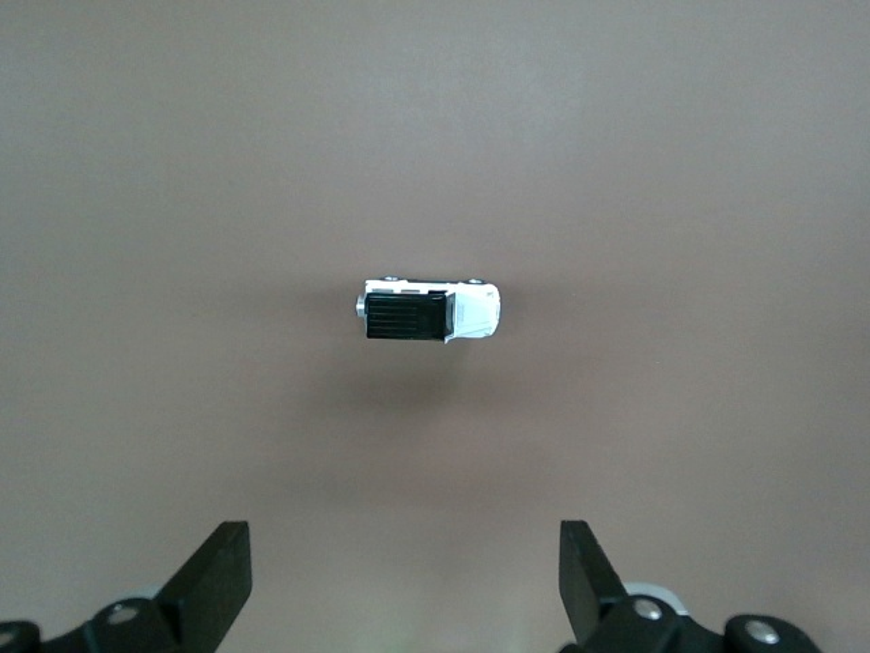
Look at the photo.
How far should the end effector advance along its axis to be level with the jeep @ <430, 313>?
30.1 centimeters
